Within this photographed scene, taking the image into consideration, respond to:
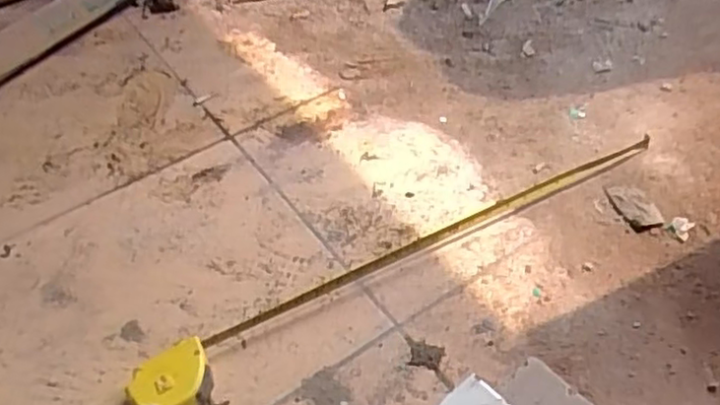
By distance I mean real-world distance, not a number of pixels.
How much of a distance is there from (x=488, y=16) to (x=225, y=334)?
0.703 meters

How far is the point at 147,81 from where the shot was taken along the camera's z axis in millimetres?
1078

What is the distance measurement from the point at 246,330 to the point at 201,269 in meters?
0.111

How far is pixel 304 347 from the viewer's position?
2.416ft

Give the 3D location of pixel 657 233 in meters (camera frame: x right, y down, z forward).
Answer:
(0.356, 0.037, 0.792)

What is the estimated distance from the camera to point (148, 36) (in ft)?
3.774

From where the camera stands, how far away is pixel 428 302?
764 mm

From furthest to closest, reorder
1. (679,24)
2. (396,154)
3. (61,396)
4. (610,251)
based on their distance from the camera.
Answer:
1. (679,24)
2. (396,154)
3. (610,251)
4. (61,396)

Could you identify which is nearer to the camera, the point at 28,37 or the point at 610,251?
the point at 610,251

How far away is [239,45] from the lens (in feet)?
3.691

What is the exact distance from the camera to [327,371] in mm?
712

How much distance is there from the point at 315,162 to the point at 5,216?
0.401 metres

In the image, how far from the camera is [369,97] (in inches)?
40.17

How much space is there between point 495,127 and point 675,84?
0.284 meters

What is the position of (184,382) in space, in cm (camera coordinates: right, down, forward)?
(-17.4, 18.0, 68.3)

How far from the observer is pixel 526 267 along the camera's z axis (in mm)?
790

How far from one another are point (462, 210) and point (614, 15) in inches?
19.26

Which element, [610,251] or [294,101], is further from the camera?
[294,101]

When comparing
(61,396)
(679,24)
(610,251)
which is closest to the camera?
(61,396)

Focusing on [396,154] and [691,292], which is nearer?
[691,292]

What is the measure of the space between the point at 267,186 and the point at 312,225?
0.094m

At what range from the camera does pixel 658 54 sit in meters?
1.033

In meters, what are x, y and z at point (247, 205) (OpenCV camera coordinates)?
(-0.143, 0.005, 0.885)
